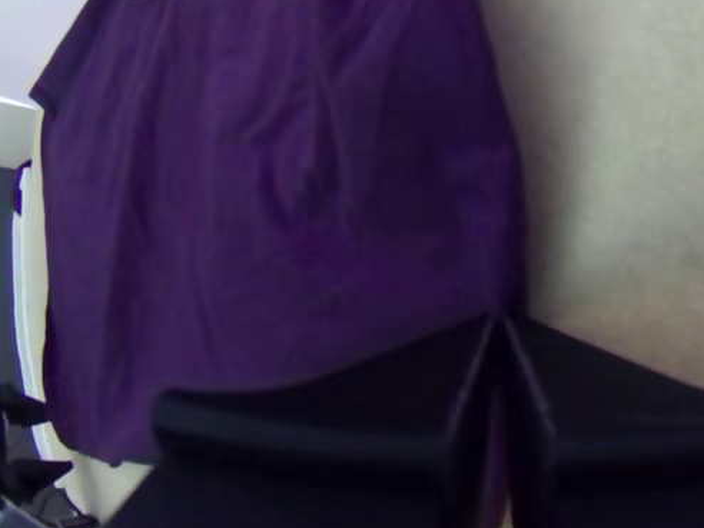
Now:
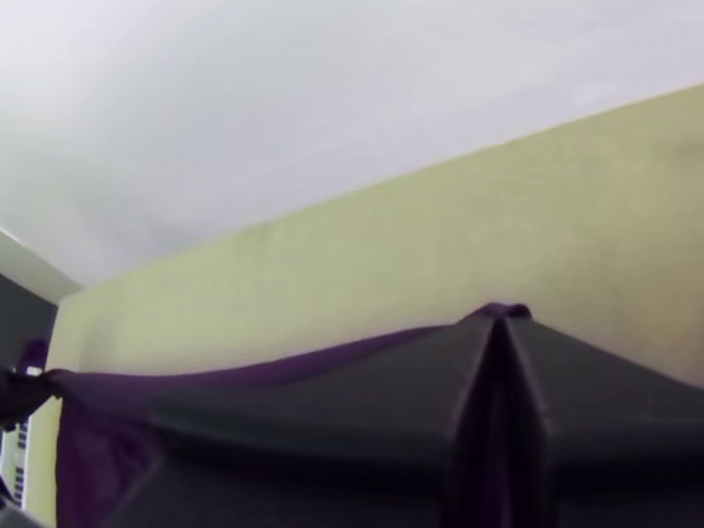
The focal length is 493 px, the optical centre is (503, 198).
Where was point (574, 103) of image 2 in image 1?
out of view
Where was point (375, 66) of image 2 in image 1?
out of view
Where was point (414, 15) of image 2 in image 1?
out of view
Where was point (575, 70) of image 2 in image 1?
out of view
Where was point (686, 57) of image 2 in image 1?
out of view
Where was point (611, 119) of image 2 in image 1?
out of view
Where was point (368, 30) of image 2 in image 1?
out of view
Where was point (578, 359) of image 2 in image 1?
on the gripper
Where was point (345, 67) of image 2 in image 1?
out of view
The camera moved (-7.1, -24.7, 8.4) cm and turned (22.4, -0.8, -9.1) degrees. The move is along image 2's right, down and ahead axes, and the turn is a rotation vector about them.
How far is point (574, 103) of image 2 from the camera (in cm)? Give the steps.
Match in image 1: out of view, so can't triangulate
Depth by eye ≈ 40.8 cm
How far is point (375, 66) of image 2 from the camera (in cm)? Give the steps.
Match in image 1: out of view, so can't triangulate
Depth by eye ≈ 37.5 cm
